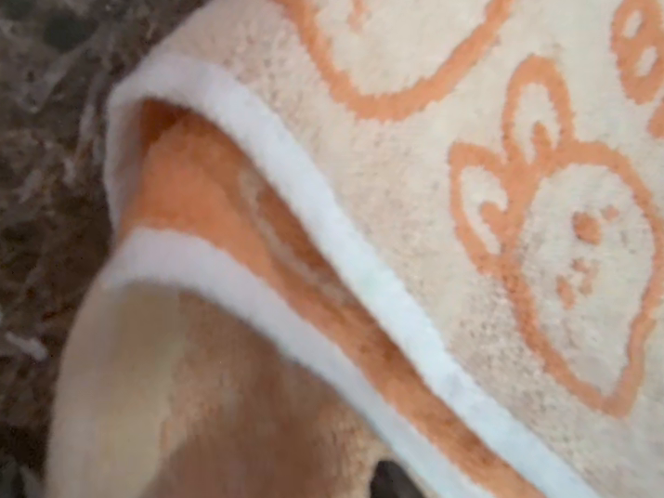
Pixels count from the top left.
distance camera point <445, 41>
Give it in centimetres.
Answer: The depth is 9.5 cm.
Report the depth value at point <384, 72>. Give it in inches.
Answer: I'd say 3.5 in.
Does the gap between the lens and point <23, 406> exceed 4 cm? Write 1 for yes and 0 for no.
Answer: 1
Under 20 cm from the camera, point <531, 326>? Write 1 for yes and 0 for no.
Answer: 1
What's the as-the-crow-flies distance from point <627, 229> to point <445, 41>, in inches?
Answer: Around 2.2 in.
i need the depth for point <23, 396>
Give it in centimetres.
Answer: It's roughly 9.3 cm from the lens.
